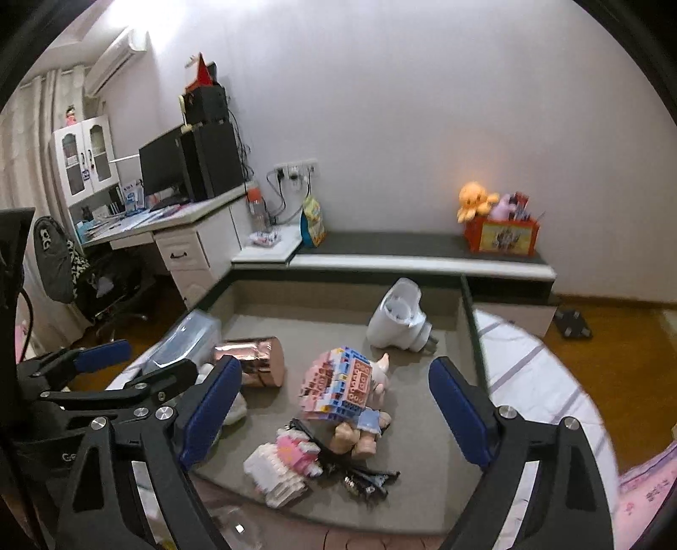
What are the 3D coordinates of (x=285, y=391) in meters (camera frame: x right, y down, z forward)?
(-0.042, 0.089, 0.215)

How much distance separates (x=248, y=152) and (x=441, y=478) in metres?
1.46

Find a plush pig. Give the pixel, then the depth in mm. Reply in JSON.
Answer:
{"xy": [364, 427], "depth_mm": 149}

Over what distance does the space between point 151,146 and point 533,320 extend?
2.22m

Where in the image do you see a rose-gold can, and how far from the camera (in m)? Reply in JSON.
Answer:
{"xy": [254, 360], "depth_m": 0.195}

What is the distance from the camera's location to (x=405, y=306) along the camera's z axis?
0.23 metres

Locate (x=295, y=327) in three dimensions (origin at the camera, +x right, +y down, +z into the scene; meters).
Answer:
(-0.042, 0.042, 0.285)

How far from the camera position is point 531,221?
855 millimetres

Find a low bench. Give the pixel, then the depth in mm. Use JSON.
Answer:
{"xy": [423, 250], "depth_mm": 1056}

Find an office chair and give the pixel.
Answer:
(59,262)

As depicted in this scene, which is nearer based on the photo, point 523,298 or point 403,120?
point 523,298

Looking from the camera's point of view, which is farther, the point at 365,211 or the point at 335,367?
the point at 365,211

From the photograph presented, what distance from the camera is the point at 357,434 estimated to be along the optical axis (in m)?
0.14

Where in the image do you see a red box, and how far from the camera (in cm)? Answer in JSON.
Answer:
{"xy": [502, 235], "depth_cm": 90.6}

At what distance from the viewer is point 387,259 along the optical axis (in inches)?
40.31

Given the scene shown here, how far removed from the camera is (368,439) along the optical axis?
0.15 m

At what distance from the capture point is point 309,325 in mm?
285

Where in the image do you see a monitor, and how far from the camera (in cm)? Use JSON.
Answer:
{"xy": [169, 169], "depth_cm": 118.5}

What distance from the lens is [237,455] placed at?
0.16 m

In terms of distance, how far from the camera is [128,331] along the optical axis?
4.733 ft

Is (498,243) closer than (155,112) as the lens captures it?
Yes

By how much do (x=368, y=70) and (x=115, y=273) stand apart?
73.92 inches

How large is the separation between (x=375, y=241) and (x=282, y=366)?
1.02 metres
